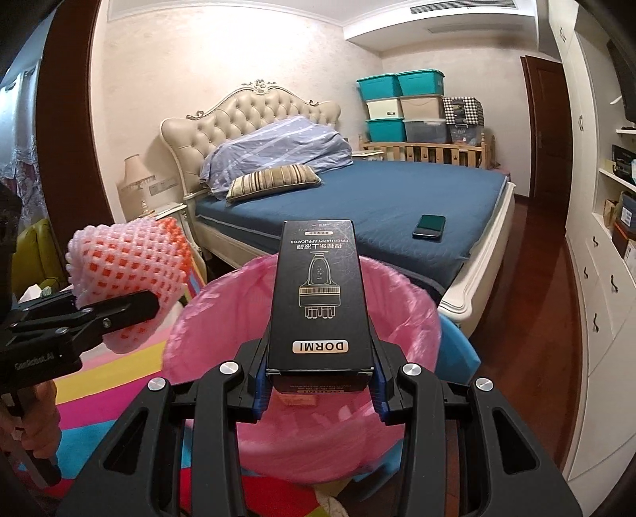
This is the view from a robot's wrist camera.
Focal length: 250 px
The distance between the lens and the point at column 172, row 189 is 1787 millimetres.
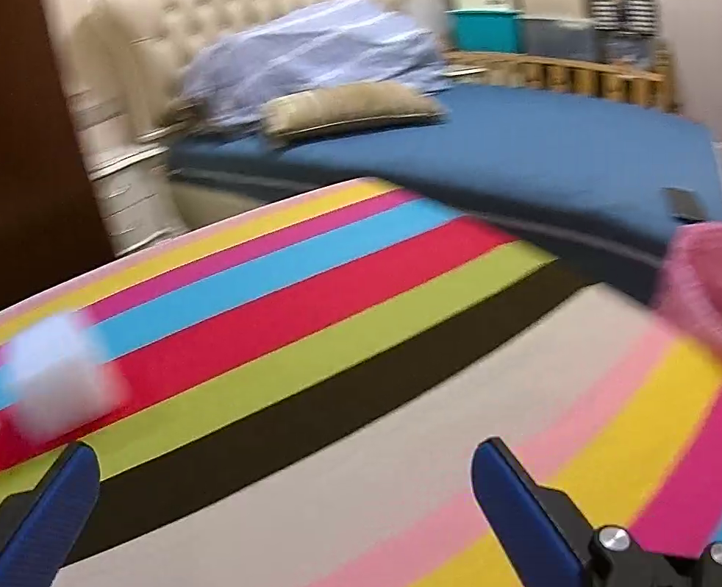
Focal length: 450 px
The distance between the lens and the point at column 206, row 313 is 328 millimetres.
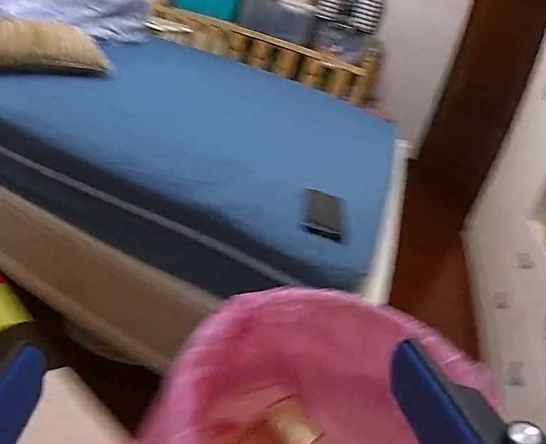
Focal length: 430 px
The distance between the lens and the point at column 481, row 354 is 1691 millimetres.
